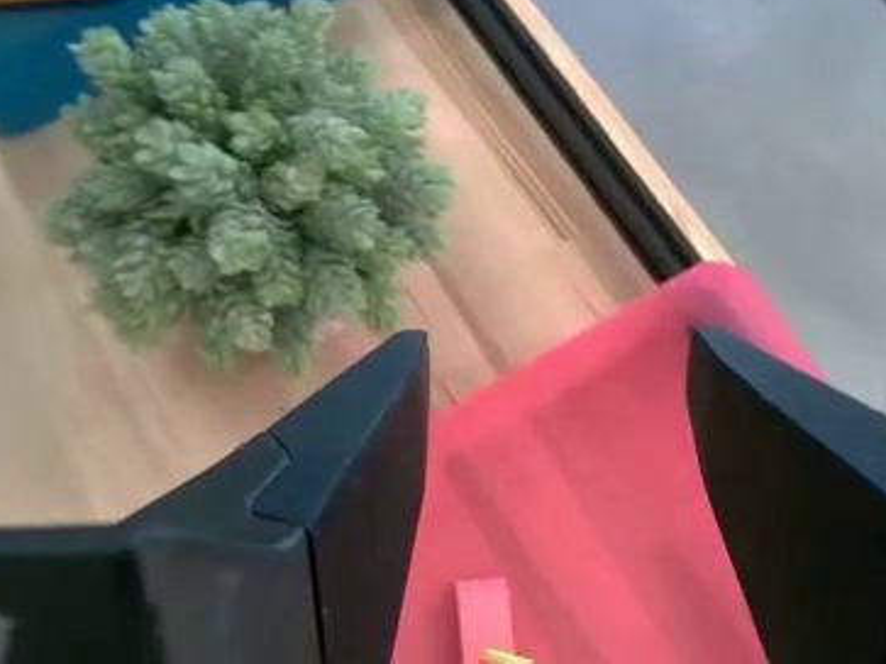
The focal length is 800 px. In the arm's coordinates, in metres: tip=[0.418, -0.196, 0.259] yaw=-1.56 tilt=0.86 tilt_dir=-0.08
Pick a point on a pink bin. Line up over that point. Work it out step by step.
Pink bin: at (650, 496)
Where the gripper would land: (454, 564)
Offset right in the image ~ 0.089 m
Offset up in the image ~ 0.030 m
Image right, in the arm's axes = (cos(yaw), sin(yaw)) = (cos(-1.56), sin(-1.56)) = (0.011, -1.000)
Image up, in the arm's axes = (-sin(yaw), cos(yaw)) = (1.000, 0.011)
Move = offset right * image right + offset up * image up = 0.089 * (0.011, -1.000) + 0.030 * (1.000, 0.011) = (0.031, -0.089) m
Target = tip + move = (0.418, -0.196) + (0.031, -0.089) = (0.449, -0.285) m
Length of the move = sqrt(0.031**2 + (-0.089)**2) = 0.094 m
Lined up before moving (within 0.02 m)? 0.094 >= 0.02, so no
